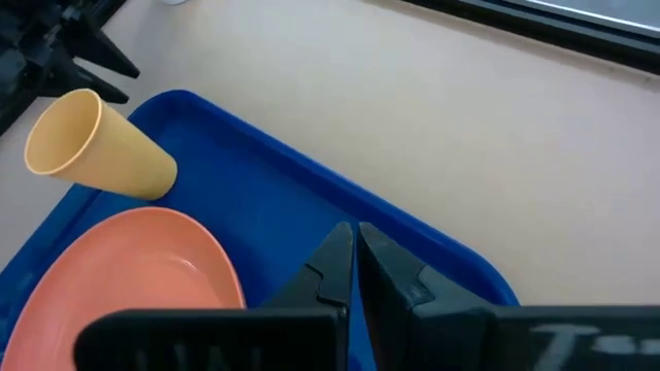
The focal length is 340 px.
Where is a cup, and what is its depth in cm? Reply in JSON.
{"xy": [88, 148], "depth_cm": 26.4}
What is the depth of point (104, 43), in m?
0.334
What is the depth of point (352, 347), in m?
0.254
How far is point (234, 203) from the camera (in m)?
0.329
